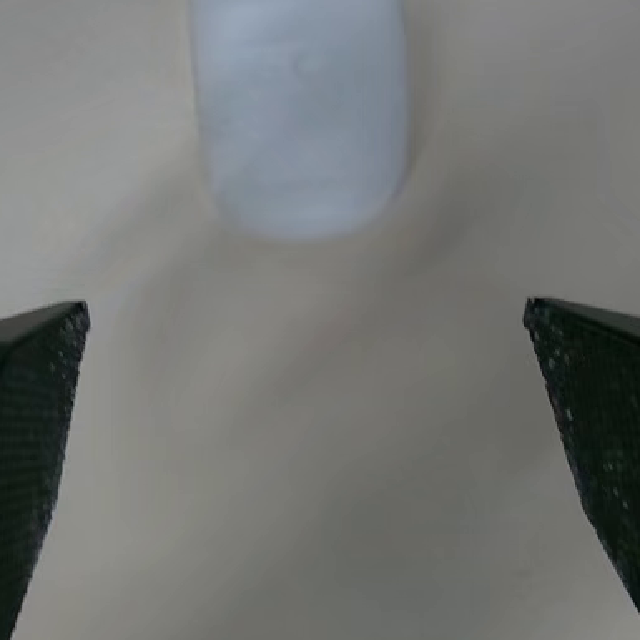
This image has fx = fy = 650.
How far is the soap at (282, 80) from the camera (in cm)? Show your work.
Actual span ≈ 4.2 cm
Edges: (194, 86), (407, 72)
Span in pixels = √((407 - 194)² + (86 - 72)²) = 213 px
Depth = focal length × actual span / span in pixels = 650 × 4.2 / 213 = 12.8 cm
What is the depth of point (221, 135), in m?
0.13
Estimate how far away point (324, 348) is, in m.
0.13
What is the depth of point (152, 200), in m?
0.14
